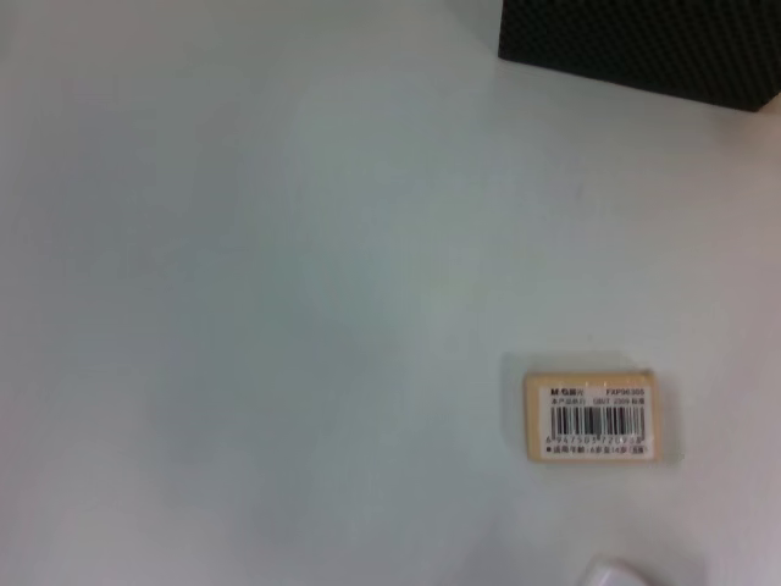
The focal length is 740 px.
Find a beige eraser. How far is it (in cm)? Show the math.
Position in the image: (594, 415)
Opposite edges: (526, 419), (657, 416)
Size in the image = sqrt((657 - 526)^2 + (419 - 416)^2) = 131 px
True size ≈ 3.1 cm
Depth = focal length * true size / size in the image = 740 * 3.1 / 131 = 17.5 cm
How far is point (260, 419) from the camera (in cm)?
20.1
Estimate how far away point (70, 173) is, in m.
0.21
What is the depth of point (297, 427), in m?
0.20
